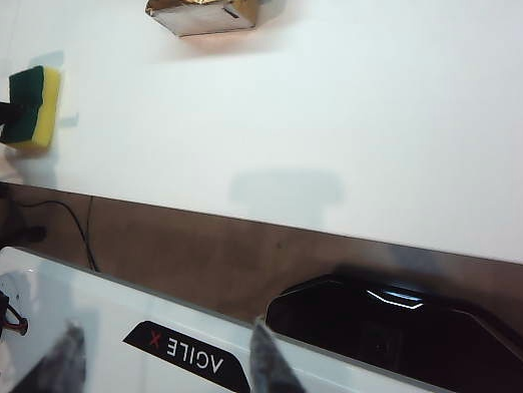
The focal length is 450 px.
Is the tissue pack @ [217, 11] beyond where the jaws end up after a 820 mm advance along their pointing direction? nope
